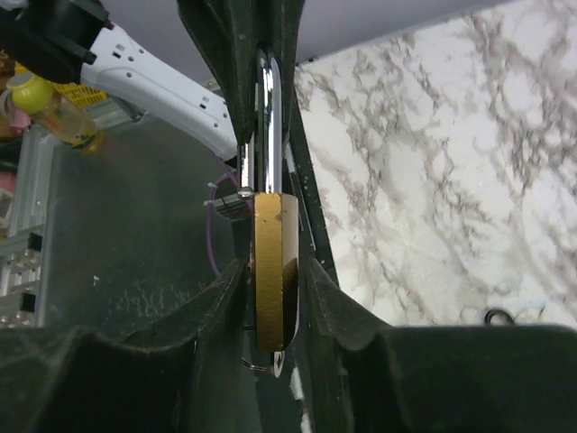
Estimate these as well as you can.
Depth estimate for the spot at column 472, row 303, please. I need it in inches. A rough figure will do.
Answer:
18in
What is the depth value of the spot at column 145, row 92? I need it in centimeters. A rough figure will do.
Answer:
40cm
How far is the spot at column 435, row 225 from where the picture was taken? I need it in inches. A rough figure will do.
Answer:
20in
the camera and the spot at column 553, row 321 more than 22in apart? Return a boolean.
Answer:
False
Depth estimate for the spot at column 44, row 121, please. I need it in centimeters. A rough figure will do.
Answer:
62cm
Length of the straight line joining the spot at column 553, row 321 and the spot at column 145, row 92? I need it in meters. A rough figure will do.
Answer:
0.56m
